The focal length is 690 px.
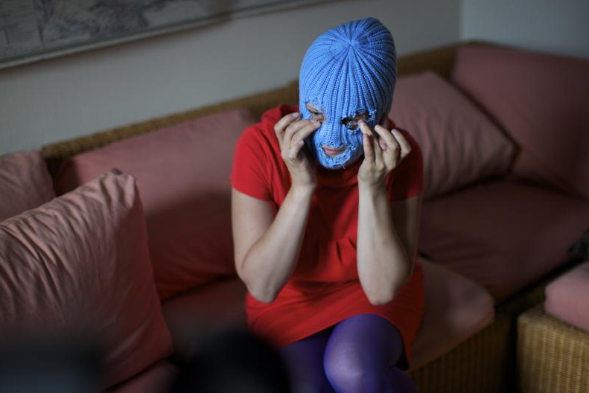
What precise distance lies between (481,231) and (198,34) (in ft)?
3.43

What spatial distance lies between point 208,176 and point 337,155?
1.71 feet

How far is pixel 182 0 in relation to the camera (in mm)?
2010

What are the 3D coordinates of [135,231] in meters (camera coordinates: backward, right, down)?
(-1.47, -0.34, 0.07)

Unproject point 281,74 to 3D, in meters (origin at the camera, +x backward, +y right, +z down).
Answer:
(-2.34, -0.05, -0.42)

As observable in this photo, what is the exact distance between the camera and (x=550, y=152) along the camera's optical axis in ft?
7.38

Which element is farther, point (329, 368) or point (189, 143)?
point (189, 143)

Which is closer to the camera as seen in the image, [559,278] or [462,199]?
[559,278]

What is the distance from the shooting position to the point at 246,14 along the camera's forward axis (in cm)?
218

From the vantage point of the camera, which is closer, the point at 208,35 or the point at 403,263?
the point at 403,263

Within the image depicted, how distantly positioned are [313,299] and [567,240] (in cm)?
91

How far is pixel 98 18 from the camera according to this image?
1.86m

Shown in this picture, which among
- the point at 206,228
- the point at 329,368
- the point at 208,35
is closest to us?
the point at 329,368

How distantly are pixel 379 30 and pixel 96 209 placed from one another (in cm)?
68

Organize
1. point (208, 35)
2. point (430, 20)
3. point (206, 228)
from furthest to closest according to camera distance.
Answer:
point (430, 20) > point (208, 35) > point (206, 228)

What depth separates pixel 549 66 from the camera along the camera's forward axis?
232cm

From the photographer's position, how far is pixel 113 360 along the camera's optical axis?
136cm

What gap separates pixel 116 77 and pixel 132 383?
940 mm

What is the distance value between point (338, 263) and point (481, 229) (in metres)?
0.74

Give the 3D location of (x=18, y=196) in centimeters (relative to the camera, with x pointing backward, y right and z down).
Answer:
(-157, -63, 0)

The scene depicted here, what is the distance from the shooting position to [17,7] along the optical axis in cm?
173

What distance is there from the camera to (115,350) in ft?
4.50

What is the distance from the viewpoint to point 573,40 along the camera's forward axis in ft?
8.35
